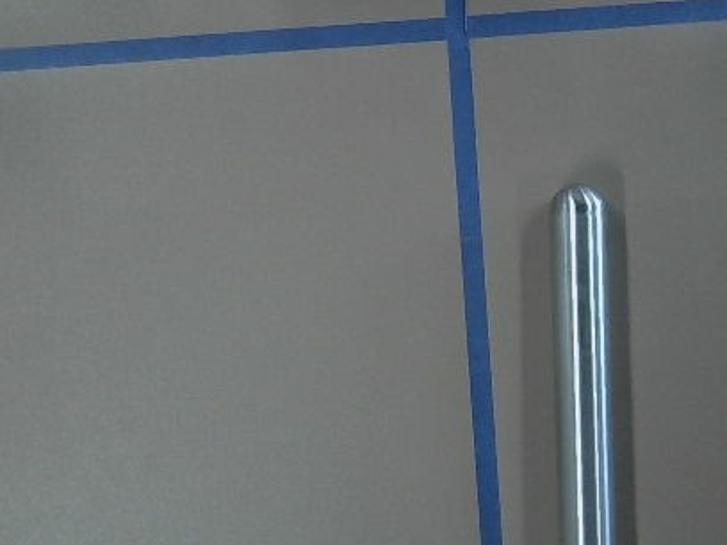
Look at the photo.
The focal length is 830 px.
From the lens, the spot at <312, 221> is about 37.3 cm away.
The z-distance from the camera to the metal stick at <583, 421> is 35.6 cm.
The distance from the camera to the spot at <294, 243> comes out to 37.5 cm.
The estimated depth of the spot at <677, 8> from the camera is 35.0 cm.
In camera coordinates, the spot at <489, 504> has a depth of 37.9 cm.
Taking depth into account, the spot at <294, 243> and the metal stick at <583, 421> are 14.9 cm apart.
